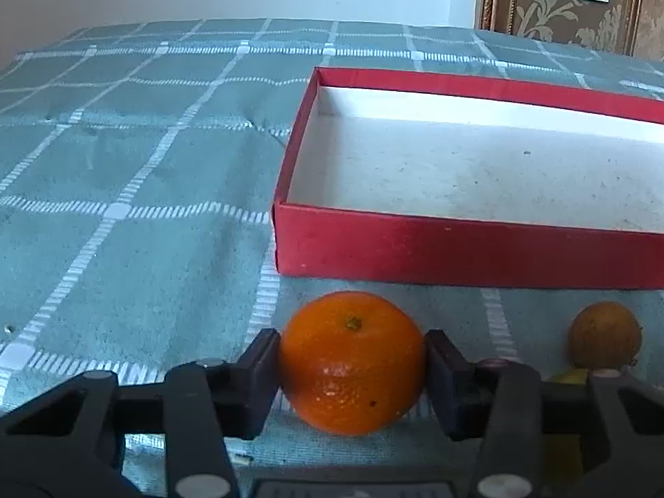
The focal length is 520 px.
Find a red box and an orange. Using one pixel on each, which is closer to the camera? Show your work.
Red box: at (389, 157), depth: about 30.0 cm
Orange: at (351, 350), depth: about 12.8 cm
Depths: 12.8 < 30.0
Answer: orange
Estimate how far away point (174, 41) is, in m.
0.513
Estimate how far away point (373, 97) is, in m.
0.349
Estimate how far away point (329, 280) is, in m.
0.205
